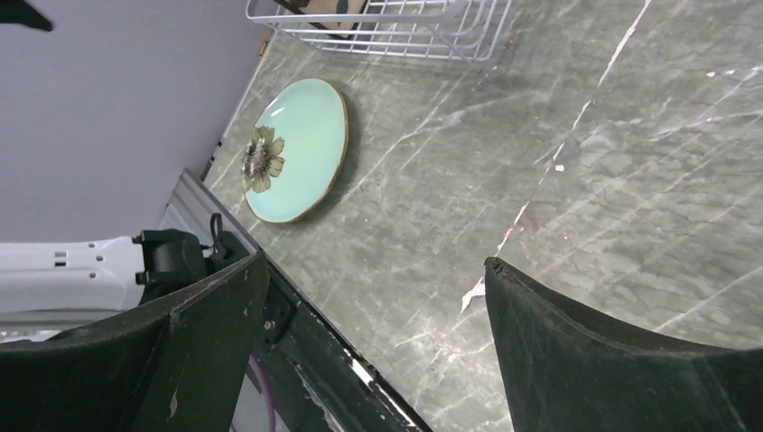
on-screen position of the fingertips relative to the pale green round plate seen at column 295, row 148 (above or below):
Below
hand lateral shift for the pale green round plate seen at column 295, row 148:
Left by 4.8 in
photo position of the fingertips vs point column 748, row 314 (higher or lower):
Higher
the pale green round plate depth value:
20.9 in
